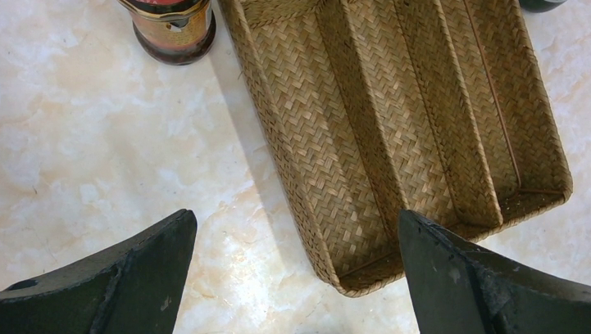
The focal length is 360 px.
Q: What's the distance from my viewpoint to point <383, 303>?
A. 0.357 m
B. 0.245 m
A: A.
Q: I need to know which is nearer the camera, point <514, 134> or point <60, 196>.
A. point <60, 196>
B. point <514, 134>
A: A.
Q: Depth estimate for point <521, 74>, please.
A. 0.345 m
B. 0.091 m
C. 0.142 m
D. 0.221 m
A: A.
Q: Please compute the straight-line distance between point <51, 165> and point <383, 303>.
A. 0.331 m
B. 0.236 m
A: A.
Q: How far does the camera sit from point <588, 42>?
A. 1.317 m
B. 0.421 m
C. 0.616 m
D. 0.900 m
A: B.
